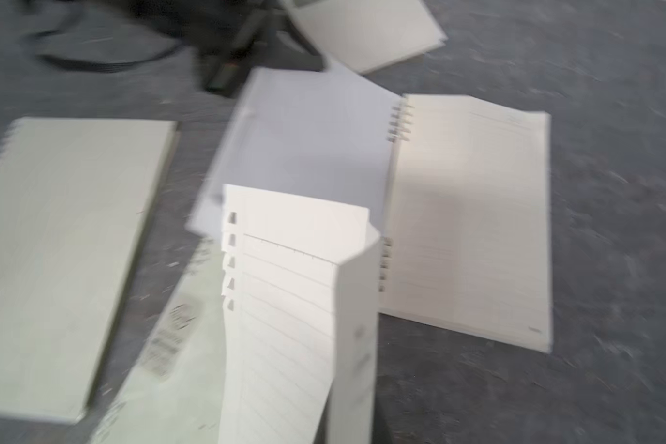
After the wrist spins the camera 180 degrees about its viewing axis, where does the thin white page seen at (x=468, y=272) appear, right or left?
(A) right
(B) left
(B)
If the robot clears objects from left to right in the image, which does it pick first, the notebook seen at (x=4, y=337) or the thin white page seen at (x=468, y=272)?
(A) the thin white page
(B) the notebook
(B)
